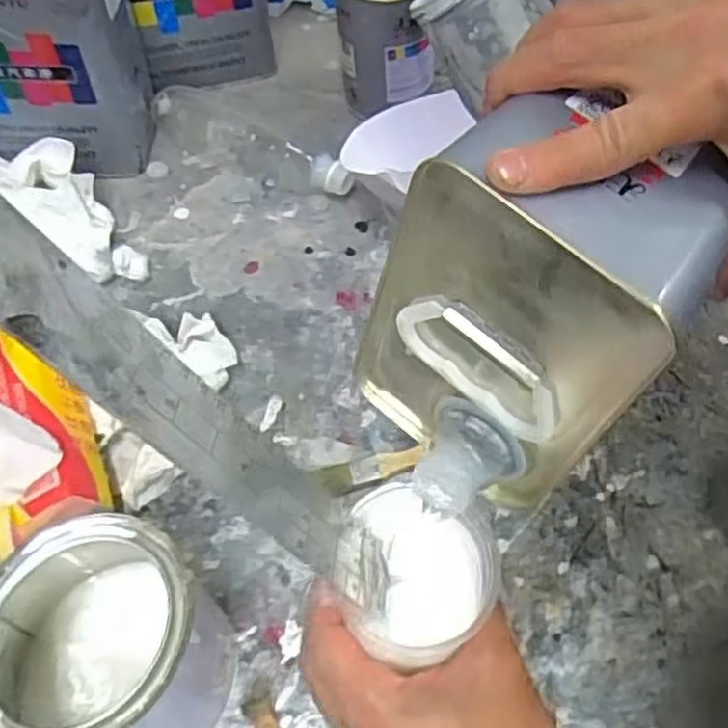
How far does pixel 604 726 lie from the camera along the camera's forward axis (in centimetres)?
49.5

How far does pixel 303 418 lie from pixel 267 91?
15.20 inches

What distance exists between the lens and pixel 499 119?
261 mm

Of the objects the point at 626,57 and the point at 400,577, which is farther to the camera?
the point at 400,577

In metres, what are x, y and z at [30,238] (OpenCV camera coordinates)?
(-0.090, -0.037, 0.217)

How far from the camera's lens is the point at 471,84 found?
61.6 centimetres

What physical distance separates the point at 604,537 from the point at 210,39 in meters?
0.586

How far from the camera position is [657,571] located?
0.531 metres

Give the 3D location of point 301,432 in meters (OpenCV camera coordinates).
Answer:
(-0.043, 0.044, 0.595)

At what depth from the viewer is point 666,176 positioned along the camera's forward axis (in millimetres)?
248

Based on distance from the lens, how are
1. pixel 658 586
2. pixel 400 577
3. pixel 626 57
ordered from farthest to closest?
pixel 658 586 > pixel 400 577 > pixel 626 57

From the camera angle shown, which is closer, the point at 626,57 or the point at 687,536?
the point at 626,57

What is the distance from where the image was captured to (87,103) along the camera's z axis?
652 mm

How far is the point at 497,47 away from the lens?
1.932 ft

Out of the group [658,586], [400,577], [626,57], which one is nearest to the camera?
[626,57]

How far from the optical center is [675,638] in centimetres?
51.3

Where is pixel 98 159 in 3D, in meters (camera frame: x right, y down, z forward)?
(-0.241, -0.195, 0.706)

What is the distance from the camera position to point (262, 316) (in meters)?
0.650

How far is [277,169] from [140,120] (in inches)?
5.43

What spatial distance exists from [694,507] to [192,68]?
62.3cm

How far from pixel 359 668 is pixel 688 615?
0.291m

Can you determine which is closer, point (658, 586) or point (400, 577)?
point (400, 577)

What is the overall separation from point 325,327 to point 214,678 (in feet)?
0.852
